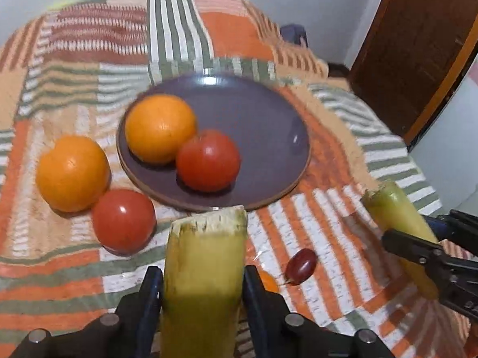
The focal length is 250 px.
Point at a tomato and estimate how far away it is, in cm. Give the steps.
Pixel: (208, 160)
Endpoints: (181, 180), (235, 145)
Span in pixels = √((235 - 181)² + (180 - 145)²) = 64 px
Real span ≈ 5.0 cm
Distance from the camera = focal length · real span / span in pixels = 250 · 5.0 / 64 = 19.5 cm
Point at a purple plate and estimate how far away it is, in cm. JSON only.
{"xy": [269, 133], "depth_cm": 24.6}
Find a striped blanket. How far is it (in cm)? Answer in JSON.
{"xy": [71, 55], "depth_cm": 28.1}
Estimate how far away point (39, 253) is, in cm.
17.3
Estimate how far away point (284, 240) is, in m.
0.187
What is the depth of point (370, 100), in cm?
156.4
